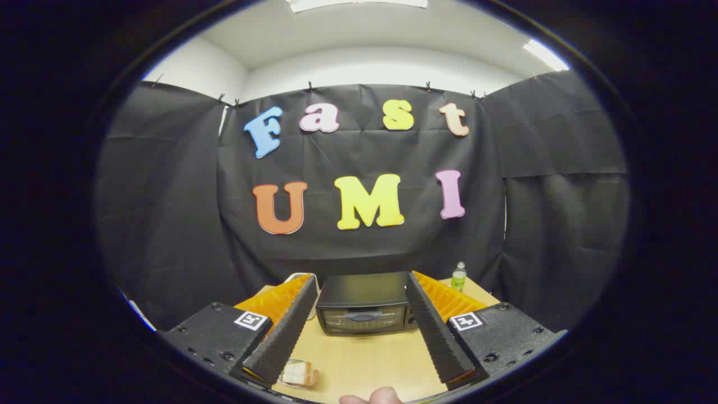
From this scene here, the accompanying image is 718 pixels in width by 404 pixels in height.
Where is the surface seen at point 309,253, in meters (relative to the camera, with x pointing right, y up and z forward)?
(-0.286, -0.291, 0.884)

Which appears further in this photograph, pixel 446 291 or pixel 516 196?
pixel 516 196

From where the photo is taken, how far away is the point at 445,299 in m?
0.092

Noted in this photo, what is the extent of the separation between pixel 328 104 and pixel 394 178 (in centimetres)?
67.9

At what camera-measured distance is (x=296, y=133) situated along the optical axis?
0.927 m

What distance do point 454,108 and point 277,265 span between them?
165.0 cm

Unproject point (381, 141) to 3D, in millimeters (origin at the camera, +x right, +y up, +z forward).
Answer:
(96, 408, 961)

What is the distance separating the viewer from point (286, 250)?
34.48 inches

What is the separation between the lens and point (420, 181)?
37.99 inches

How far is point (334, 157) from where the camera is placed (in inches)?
37.01

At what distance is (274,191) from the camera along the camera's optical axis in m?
0.902

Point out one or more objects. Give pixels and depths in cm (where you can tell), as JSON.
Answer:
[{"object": "wooden table", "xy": [364, 359]}, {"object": "small green bottle", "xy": [459, 276], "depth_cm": 61.8}, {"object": "black toaster oven", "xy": [362, 306], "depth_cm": 44.6}]

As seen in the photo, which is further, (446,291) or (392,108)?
(392,108)

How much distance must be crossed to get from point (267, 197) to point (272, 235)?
245 mm

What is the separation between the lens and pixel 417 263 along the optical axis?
92.9 centimetres

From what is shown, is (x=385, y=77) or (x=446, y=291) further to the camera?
(x=385, y=77)

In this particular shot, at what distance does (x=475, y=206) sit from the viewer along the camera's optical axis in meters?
0.967

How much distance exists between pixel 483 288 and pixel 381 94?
5.564ft
